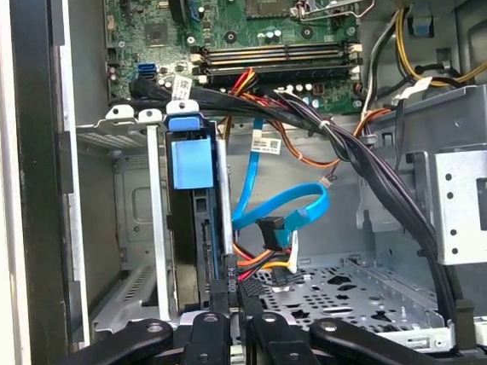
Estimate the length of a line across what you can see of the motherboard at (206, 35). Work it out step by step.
Physical span ≈ 24.6 cm
Edge pixels: (106, 35), (358, 35)
Apparent span = 358 - 106 = 252 px
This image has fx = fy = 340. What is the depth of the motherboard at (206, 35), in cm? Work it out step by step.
Distance = focal length · physical span / apparent span = 340 · 24.6 / 252 = 33.2 cm
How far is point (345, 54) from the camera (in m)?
0.319
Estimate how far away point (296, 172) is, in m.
0.341
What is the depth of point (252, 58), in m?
0.319
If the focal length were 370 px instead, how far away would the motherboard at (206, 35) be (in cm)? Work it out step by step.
Distance = focal length · physical span / apparent span = 370 · 24.6 / 252 = 36.1 cm
